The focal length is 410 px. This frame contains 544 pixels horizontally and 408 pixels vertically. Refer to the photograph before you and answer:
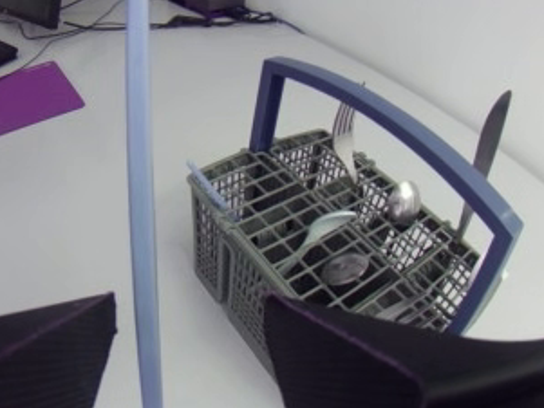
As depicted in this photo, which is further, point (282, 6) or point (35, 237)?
point (282, 6)

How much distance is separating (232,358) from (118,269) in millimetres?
147

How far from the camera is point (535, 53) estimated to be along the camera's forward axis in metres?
0.537

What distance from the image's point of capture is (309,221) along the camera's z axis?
0.304 metres

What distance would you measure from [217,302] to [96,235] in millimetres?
157

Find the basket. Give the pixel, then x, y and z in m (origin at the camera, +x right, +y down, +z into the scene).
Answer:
(338, 235), at (0.047, 0.022, 0.287)

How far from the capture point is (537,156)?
0.604 m

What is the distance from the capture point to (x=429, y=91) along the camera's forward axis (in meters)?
0.748

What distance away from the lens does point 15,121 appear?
563mm

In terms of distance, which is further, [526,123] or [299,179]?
[526,123]

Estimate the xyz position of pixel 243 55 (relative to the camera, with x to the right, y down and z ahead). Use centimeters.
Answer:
(-5.3, -30.7, 81.0)

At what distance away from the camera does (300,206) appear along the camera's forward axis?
312 mm

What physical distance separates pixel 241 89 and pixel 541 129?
0.531m

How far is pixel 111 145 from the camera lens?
53.7 centimetres

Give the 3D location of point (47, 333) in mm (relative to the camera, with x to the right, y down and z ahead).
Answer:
(-43, 26, 70)

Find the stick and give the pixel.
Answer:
(145, 217)

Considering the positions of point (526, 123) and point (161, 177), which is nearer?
point (161, 177)

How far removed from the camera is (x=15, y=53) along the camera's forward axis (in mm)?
742

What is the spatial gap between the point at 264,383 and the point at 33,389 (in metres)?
0.286
